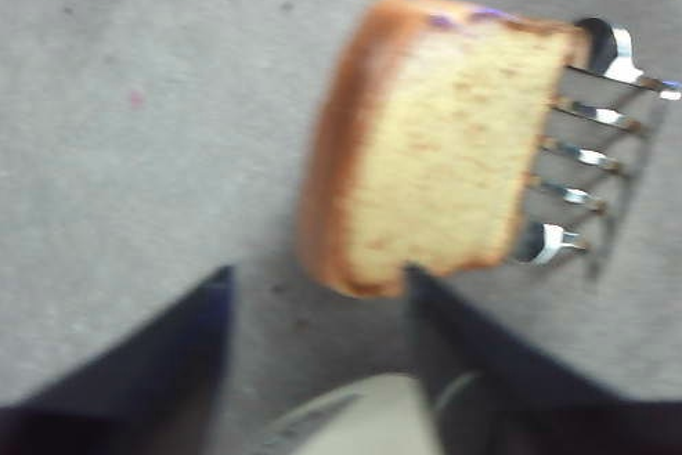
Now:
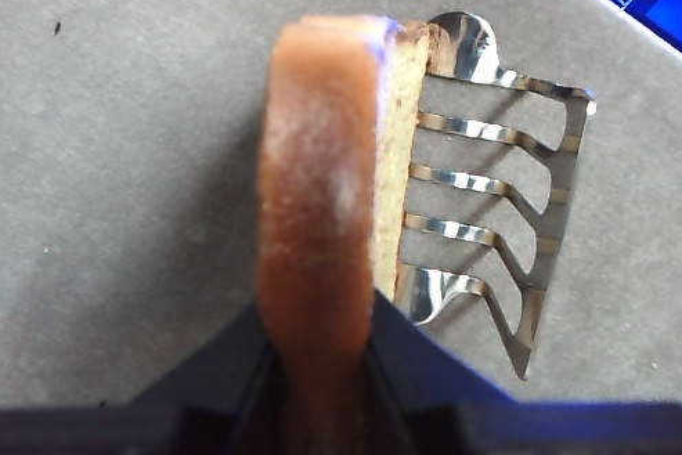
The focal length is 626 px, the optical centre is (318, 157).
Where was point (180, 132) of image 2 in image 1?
hidden
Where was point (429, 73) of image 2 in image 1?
[569, 66]
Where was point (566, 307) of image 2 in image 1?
[655, 269]
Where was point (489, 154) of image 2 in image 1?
[608, 136]
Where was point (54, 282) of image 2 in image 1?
[257, 193]
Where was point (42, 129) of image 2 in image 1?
[265, 80]
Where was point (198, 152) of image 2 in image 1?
hidden
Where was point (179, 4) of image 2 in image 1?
out of view
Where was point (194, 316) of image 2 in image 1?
hidden
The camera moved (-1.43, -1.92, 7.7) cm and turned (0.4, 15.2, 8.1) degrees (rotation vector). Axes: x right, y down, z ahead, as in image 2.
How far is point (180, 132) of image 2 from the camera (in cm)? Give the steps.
Match in image 1: hidden, so can't triangulate
Estimated depth ≈ 25.4 cm
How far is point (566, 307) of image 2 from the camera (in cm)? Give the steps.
Match in image 1: (655, 269)
Lens distortion: small
With the camera's turn undone = (655, 269) rotated by (-0.4, -15.2, -8.1) degrees = (475, 229)
Parallax in x = 475 - 566 = -91 px
Pixels from centre = 475 - 318 = 157 px
Depth = (focal length × move right - pixels from centre × move ahead) / parallax = (626 × (-1.43) - 157 × 7.7) / (-91) = (-895.18 - 1208.9) / (-91) = -2104.08 / (-91) = 23.1 cm
